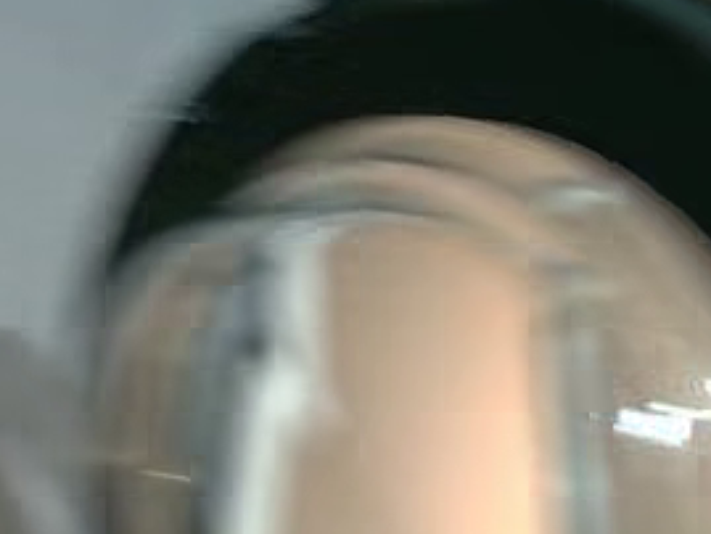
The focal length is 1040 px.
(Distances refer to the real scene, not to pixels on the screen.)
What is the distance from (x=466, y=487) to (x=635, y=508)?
0.057m

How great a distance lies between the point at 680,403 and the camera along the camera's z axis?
0.323 m

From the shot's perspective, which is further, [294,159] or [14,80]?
[14,80]

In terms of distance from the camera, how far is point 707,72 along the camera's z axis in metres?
0.325

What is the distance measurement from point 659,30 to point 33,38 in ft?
2.778

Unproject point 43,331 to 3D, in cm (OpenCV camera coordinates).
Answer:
(-26.8, 5.4, 86.6)

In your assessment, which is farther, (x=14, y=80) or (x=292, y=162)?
(x=14, y=80)

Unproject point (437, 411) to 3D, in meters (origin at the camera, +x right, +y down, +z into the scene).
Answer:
(0.027, 0.050, 0.366)

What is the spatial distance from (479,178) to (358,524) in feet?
0.429

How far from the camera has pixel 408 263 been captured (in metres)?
0.382

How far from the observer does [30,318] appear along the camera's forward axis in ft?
2.830

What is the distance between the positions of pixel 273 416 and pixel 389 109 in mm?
122

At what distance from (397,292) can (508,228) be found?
46 mm

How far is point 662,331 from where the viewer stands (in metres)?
0.329

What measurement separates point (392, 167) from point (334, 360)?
0.243 feet

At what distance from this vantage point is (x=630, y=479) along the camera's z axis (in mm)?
325

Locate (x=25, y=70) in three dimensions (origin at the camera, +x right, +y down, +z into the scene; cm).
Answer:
(-32.9, -19.7, 102.2)

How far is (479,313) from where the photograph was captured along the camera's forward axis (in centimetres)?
36.2

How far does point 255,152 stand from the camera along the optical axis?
434 millimetres

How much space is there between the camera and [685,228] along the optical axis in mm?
328
